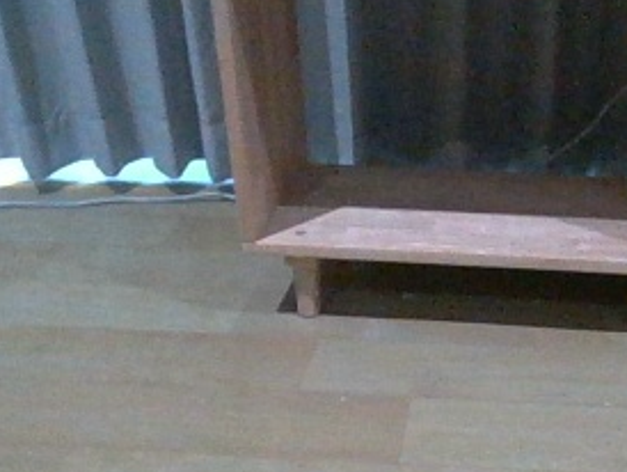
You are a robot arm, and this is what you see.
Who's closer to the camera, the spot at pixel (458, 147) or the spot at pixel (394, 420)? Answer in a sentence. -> The spot at pixel (394, 420) is the nearer one.
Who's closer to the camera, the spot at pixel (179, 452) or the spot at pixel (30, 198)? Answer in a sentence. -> The spot at pixel (179, 452) is the nearer one.
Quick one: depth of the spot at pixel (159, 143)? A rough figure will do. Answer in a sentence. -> It's 5 feet away.
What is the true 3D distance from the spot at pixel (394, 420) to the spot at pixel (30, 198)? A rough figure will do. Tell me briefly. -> roughly 3 feet
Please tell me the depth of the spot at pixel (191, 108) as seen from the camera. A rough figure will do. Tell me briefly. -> Looks like 5 feet.
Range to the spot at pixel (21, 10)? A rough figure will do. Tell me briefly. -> Somewhere near 5 feet.
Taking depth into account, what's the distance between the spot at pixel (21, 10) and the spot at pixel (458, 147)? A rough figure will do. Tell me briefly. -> Estimated: 2 feet.
